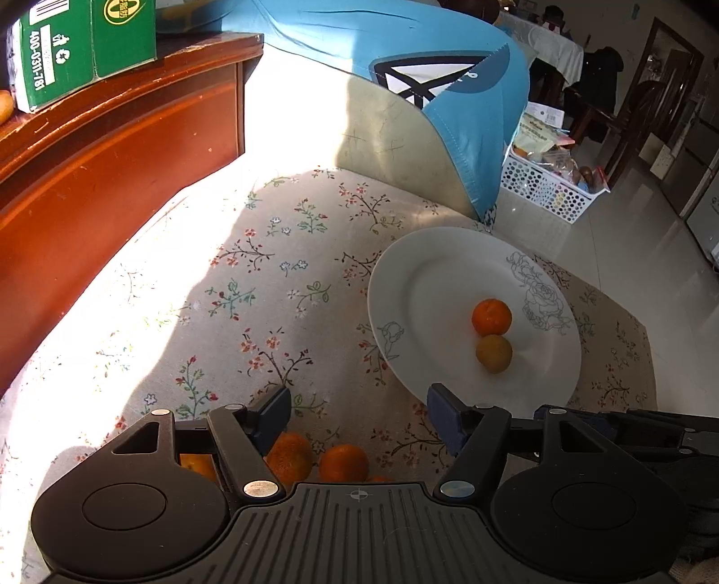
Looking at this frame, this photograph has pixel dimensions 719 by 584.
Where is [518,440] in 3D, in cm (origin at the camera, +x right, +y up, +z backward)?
(4.7, -3.9, -8.7)

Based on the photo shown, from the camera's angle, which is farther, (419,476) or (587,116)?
(587,116)

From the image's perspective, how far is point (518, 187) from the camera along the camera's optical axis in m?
1.095

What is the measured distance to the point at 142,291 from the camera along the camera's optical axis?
0.248 metres

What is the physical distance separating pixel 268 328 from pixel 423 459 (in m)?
0.147

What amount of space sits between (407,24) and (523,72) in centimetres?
12.1

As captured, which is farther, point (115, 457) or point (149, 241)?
point (149, 241)

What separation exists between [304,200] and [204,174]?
0.134 m

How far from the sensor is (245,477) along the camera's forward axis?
0.212ft

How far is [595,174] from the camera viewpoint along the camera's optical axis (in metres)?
0.979

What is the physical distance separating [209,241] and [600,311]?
1.387 feet

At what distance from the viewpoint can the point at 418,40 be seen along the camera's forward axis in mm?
239

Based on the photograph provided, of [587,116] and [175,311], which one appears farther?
[587,116]

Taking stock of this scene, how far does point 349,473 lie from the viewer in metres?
0.174

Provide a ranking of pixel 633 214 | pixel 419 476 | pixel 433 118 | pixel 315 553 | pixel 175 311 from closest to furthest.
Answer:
pixel 315 553, pixel 419 476, pixel 175 311, pixel 433 118, pixel 633 214

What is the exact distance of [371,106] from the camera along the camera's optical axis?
309 mm

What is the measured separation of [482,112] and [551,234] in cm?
95.4

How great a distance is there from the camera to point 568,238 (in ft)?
3.393

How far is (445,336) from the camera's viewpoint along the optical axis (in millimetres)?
261

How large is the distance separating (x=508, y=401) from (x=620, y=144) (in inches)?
85.44

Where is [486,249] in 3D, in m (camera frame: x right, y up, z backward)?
(0.128, 0.061, -0.319)

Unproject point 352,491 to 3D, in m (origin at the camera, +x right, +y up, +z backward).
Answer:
(-0.002, -0.036, -0.060)

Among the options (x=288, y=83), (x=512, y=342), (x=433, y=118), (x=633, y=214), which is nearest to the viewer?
(x=512, y=342)
